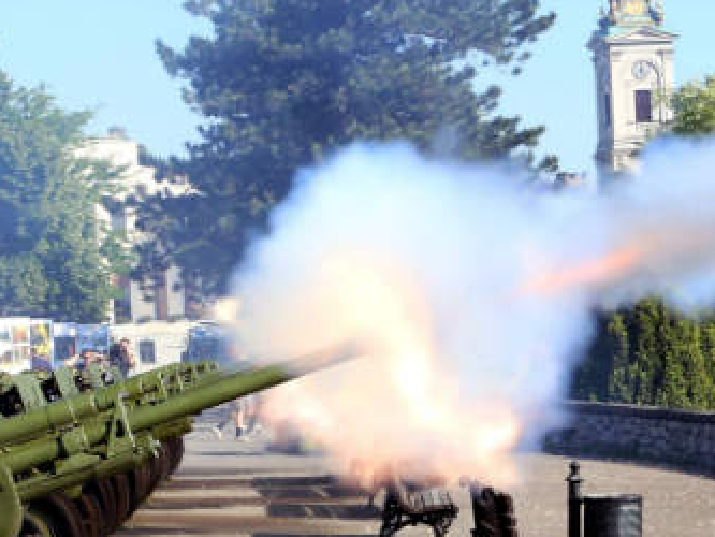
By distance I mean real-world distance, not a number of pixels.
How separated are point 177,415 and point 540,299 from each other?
174 inches

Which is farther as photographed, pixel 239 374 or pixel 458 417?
pixel 458 417

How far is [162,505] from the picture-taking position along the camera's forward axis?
21578 mm

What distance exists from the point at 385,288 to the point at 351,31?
1890 inches

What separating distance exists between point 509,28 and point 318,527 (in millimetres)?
46350

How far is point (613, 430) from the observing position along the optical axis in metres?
32.2

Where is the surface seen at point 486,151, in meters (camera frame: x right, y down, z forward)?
(3.83, -3.51, 60.30)

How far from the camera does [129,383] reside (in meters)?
15.1

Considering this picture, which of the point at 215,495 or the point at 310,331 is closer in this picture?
the point at 310,331

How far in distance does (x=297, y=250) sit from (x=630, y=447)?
13369 mm

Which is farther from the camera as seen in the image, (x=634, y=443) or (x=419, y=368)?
(x=634, y=443)

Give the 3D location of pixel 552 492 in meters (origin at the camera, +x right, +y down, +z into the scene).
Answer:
(2.25, 2.60, 23.21)

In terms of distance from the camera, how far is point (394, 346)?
16.0m

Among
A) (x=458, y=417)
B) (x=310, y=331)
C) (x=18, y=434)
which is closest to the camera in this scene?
(x=18, y=434)

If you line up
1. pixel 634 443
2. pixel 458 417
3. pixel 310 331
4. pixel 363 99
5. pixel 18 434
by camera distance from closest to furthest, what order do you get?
pixel 18 434 < pixel 310 331 < pixel 458 417 < pixel 634 443 < pixel 363 99

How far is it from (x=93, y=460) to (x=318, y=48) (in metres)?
51.7

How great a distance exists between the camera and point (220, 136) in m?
65.9

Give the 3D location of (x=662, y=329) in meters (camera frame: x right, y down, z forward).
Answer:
(5.31, 1.08, 35.40)

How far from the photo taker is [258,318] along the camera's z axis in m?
19.9

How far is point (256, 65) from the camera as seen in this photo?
210 ft

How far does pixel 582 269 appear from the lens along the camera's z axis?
50.5 feet

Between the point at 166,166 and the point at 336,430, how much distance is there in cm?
4520

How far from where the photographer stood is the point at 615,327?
36.1 meters
